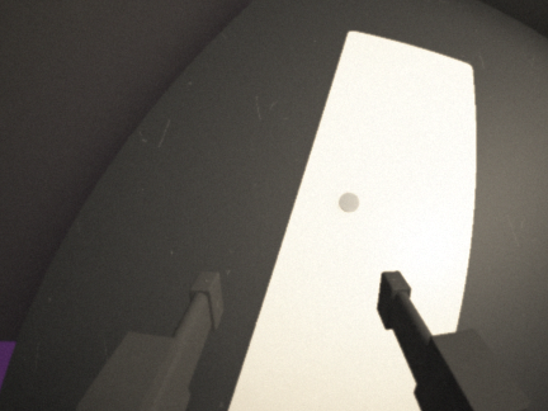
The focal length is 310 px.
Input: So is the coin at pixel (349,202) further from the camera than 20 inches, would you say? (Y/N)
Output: N
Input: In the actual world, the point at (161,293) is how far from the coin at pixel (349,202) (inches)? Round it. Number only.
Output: 9
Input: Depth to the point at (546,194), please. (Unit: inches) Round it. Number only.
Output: 12
